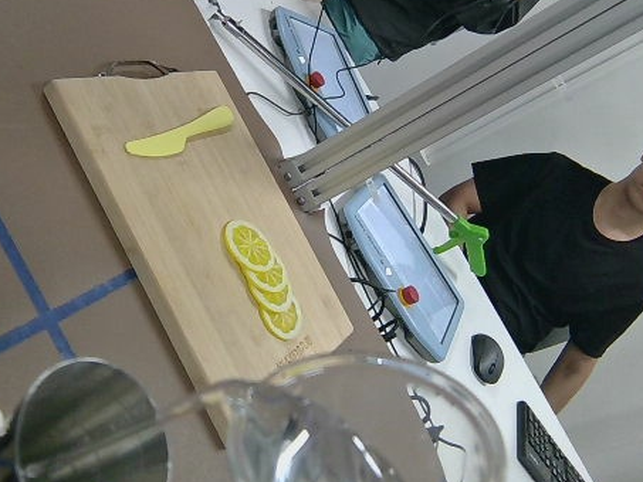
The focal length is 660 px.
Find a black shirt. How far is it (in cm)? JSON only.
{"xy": [558, 274], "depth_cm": 164.1}
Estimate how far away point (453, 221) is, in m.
1.247
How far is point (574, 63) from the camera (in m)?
0.618
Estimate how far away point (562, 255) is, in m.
1.634
